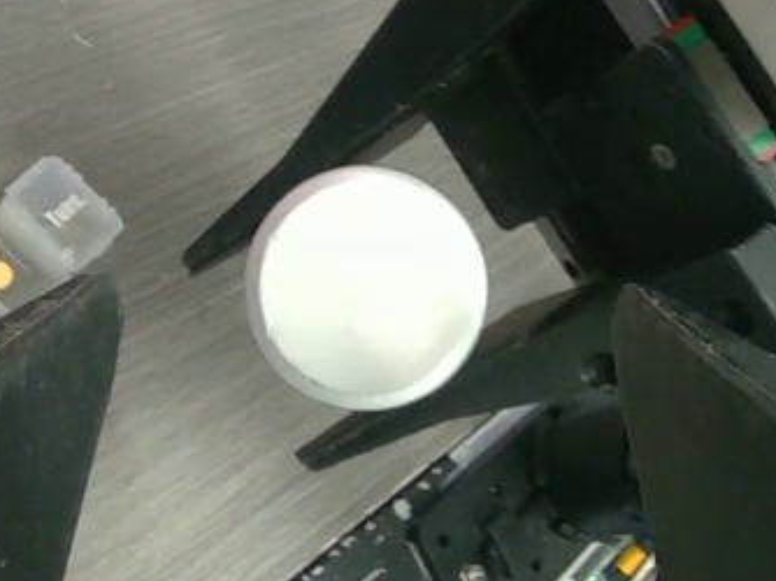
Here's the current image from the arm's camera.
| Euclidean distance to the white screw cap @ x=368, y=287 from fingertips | 15mm |
